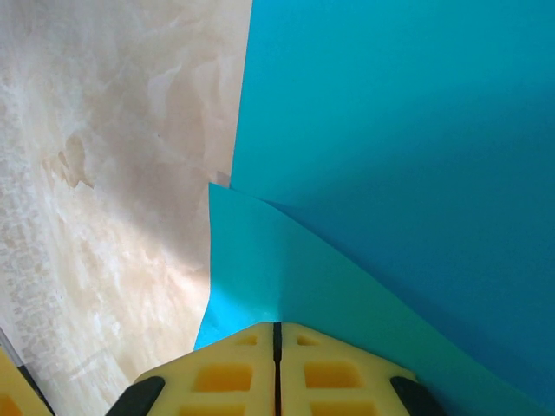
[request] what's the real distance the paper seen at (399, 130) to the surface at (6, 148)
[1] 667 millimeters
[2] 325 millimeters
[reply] 2
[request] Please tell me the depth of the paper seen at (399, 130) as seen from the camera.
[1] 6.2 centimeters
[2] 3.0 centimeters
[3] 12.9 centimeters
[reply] 1
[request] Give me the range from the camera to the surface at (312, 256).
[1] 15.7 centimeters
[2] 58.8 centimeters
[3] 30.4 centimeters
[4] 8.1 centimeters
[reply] 4
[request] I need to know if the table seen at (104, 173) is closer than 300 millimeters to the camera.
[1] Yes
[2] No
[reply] 1
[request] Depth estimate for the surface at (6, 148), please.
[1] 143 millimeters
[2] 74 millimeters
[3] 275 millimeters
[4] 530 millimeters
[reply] 3
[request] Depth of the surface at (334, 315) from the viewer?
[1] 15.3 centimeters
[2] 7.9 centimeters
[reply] 2
